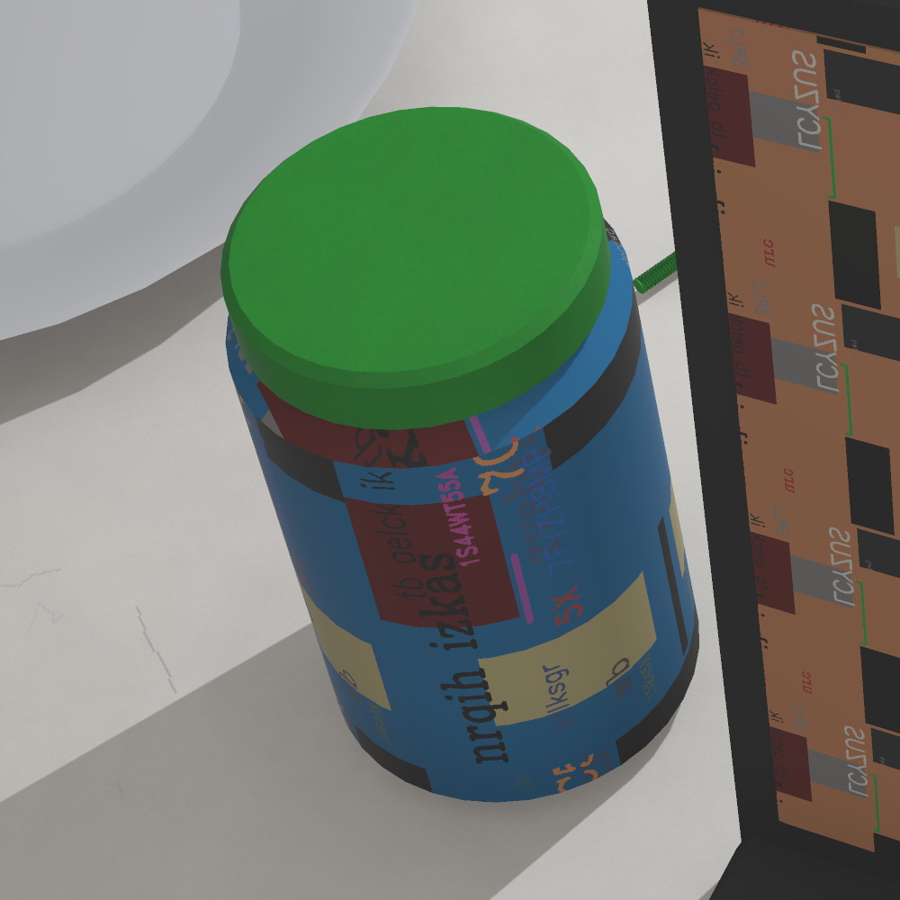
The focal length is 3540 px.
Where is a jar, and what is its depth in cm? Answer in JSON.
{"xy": [463, 450], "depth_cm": 62.6}
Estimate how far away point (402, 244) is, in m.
0.636
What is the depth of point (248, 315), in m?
0.631
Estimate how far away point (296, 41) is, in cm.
85.7
